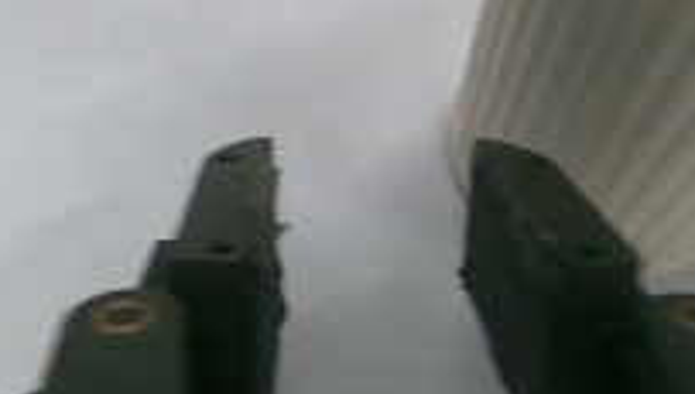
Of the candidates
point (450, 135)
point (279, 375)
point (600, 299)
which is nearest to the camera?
point (600, 299)

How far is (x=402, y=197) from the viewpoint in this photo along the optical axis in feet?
0.487

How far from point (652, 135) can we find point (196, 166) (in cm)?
8.6

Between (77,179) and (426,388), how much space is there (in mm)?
80

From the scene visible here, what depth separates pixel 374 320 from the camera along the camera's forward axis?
0.137 meters

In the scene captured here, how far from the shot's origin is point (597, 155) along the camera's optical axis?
0.356ft

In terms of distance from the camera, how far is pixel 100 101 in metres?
0.158

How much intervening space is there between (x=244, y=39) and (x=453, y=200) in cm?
5.9

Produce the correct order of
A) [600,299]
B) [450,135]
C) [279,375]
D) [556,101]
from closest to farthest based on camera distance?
[600,299] → [556,101] → [279,375] → [450,135]

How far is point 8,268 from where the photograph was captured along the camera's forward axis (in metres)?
0.140

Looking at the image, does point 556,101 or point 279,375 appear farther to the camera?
point 279,375

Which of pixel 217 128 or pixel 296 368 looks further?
pixel 217 128

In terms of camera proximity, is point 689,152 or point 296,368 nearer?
point 689,152

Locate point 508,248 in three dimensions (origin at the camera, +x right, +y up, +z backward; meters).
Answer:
(0.019, -0.006, -0.090)

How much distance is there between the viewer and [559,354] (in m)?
0.079

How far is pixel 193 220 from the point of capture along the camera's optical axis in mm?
88

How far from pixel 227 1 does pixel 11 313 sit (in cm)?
8.2

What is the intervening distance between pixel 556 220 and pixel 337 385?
6.2 centimetres

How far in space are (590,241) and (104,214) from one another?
99 mm

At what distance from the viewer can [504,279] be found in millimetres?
92

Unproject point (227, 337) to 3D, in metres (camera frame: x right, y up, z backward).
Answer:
(-0.013, -0.015, -0.080)

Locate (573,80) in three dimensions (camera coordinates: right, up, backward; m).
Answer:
(0.032, 0.017, -0.108)

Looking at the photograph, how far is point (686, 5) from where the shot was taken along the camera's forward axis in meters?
0.090
